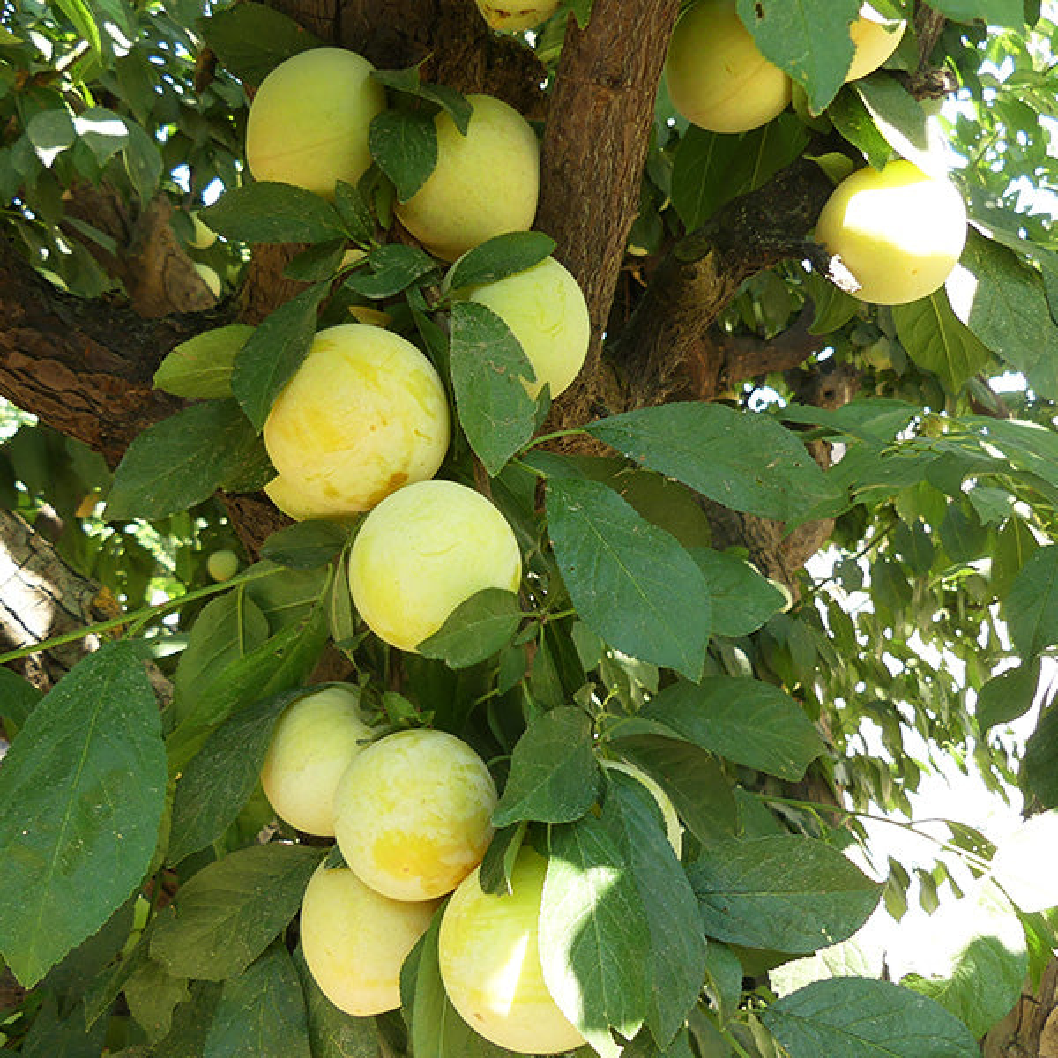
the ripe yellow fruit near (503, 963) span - 4.3 centimeters
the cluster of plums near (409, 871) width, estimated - 9.5 centimeters
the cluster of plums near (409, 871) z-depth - 41.7 centimeters
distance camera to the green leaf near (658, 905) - 39.7 centimeters
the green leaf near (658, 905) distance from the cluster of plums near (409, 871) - 6.2 centimeters
